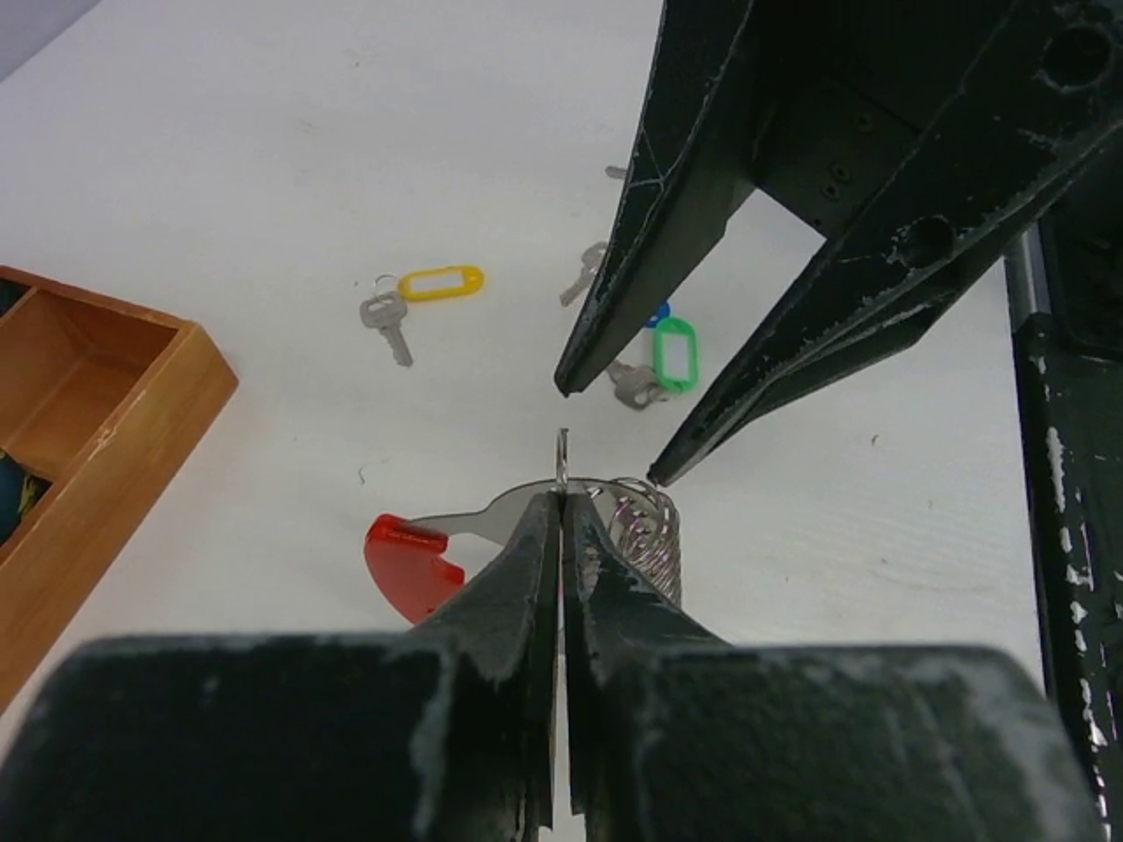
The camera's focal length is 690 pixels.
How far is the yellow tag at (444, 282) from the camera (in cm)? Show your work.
Actual size ≈ 4.8 cm
Edge pixels: (398, 289), (483, 277)
Size in pixels = √((483 - 398)² + (289 - 277)²) = 86 px
Depth = focal length × actual size / size in pixels = 690 × 4.8 / 86 = 38.5 cm
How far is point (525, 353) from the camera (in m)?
0.36
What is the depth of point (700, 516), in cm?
31.2
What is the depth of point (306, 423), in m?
0.34
